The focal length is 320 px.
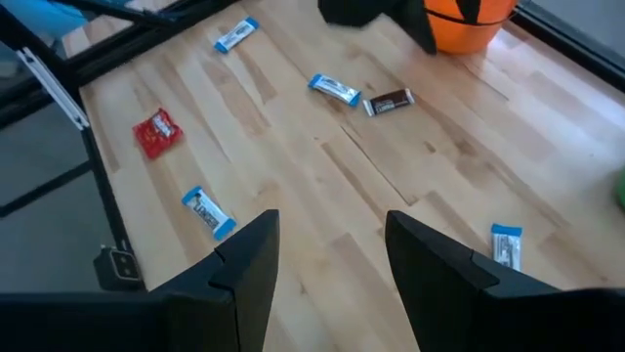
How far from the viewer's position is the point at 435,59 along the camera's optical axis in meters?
0.540

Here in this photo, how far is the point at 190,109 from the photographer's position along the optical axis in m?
0.574

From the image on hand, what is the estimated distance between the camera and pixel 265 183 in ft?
1.596

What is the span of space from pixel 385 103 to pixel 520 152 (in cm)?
20.6

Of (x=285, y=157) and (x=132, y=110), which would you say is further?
(x=132, y=110)

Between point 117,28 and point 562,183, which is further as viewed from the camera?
point 117,28

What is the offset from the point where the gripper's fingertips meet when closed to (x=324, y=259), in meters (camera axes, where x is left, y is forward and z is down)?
(-0.008, 0.316, 0.096)

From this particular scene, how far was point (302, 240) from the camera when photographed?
440 millimetres

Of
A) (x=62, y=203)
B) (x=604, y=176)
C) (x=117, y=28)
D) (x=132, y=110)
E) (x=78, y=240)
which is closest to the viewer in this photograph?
(x=604, y=176)

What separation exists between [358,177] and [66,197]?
488mm

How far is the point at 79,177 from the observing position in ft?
1.788

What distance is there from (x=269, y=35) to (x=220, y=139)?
0.242 m

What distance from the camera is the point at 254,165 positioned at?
0.502 m

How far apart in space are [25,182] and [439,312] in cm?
72.4

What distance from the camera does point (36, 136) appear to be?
605 millimetres

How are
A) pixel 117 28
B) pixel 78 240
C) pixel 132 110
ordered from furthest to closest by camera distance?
pixel 117 28 → pixel 132 110 → pixel 78 240

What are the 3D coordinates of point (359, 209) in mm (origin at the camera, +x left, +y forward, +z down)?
(-69, 447, 51)

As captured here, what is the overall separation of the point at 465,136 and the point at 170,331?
19.79 inches

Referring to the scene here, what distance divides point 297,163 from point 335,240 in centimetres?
13.2

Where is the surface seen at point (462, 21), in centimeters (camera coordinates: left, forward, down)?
(-21.8, 45.3, -21.9)

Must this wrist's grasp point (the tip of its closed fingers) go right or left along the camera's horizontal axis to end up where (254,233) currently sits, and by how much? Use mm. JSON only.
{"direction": "left", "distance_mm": 26}

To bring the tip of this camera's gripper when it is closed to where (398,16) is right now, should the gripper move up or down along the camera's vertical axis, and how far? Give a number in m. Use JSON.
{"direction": "up", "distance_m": 0.145}

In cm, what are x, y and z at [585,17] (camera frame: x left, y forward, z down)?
(-45.5, 52.2, -25.9)

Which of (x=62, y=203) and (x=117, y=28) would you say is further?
(x=117, y=28)

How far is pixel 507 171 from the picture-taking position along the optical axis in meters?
0.438

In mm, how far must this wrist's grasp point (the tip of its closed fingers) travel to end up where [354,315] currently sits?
325

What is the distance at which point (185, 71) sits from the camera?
61.8cm
